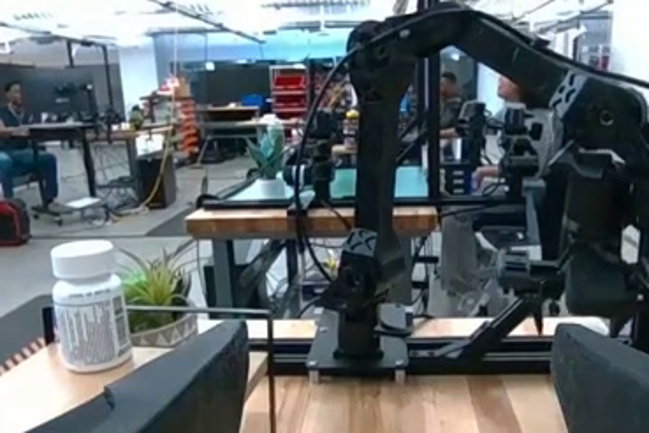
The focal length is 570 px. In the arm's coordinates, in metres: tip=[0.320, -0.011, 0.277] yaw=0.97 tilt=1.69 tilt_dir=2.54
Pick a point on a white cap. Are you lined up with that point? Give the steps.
White cap: pixel (81, 257)
Going straight down, the gripper lands: below the image
Error right in the image ≈ -0.218 m
Error up in the image ≈ 0.299 m
Image right, in the arm's axes = (cos(yaw), sin(yaw)) = (cos(0.97), sin(0.97)) = (0.565, 0.825)
Image up, in the arm's axes = (-sin(yaw), cos(yaw)) = (-0.825, 0.565)
Move = error right · image right + error up · image up = -0.218 · (0.565, 0.825) + 0.299 · (-0.825, 0.565) = (-0.370, -0.011) m
New position = tip + move = (0.320, -0.011) + (-0.370, -0.011) = (-0.050, -0.022) m
Distance to move = √((-0.370)² + (-0.011)²) = 0.370 m
Lined up (within 0.02 m)? 0.370 ≥ 0.02, so no
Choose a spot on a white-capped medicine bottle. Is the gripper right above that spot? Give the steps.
White-capped medicine bottle: pixel (94, 328)
Going straight down, the gripper lands: below the image
Error right in the image ≈ -0.215 m
Error up in the image ≈ 0.295 m
Image right, in the arm's axes = (cos(yaw), sin(yaw)) = (cos(0.97), sin(0.97)) = (0.565, 0.825)
Image up, in the arm's axes = (-sin(yaw), cos(yaw)) = (-0.825, 0.565)
Move = error right · image right + error up · image up = -0.215 · (0.565, 0.825) + 0.295 · (-0.825, 0.565) = (-0.365, -0.011) m
New position = tip + move = (0.320, -0.011) + (-0.365, -0.011) = (-0.045, -0.022) m
Distance to move = √((-0.365)² + (-0.011)²) = 0.365 m
Lined up (within 0.02 m)? 0.365 ≥ 0.02, so no
